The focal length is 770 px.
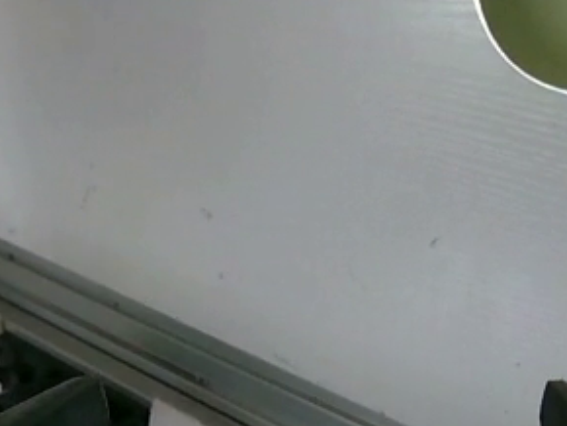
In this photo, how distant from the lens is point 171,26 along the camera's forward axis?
475 mm

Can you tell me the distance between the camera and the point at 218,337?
504 millimetres

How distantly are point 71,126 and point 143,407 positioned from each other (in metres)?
0.209

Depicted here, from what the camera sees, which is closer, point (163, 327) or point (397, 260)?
point (397, 260)

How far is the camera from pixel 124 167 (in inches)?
20.98

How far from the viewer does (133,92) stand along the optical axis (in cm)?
51.0

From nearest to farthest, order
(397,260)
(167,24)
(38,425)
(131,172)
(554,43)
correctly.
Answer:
(38,425) < (554,43) < (397,260) < (167,24) < (131,172)

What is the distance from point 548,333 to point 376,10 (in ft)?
0.570

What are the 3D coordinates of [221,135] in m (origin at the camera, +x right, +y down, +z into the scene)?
(-0.035, -0.044, 0.465)

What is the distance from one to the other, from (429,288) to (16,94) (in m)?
0.370

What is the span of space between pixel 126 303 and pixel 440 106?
0.989 feet

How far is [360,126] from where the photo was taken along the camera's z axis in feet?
1.299

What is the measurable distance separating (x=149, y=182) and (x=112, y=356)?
161 mm

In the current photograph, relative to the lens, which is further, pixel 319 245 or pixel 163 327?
pixel 163 327

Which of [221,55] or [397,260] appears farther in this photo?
[221,55]

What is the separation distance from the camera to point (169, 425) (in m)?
0.547

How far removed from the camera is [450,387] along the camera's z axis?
387 mm

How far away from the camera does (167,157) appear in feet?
1.642

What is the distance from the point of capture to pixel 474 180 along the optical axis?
1.173 ft

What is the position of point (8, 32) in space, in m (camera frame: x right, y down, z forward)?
(-0.199, -0.130, 0.592)

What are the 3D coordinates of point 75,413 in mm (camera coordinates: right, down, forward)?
(-36, 35, 134)

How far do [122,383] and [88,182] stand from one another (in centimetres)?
15.1

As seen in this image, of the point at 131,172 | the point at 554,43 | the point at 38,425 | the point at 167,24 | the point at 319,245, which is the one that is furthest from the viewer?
the point at 131,172
